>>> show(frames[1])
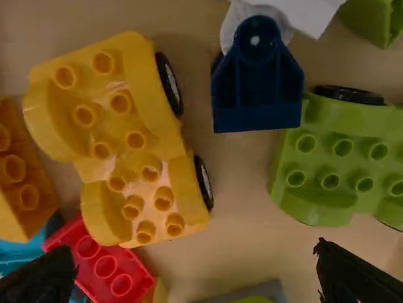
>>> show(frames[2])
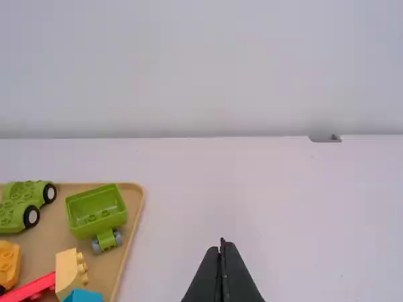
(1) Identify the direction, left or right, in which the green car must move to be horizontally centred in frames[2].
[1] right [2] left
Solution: 1
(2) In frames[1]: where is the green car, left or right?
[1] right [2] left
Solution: 1
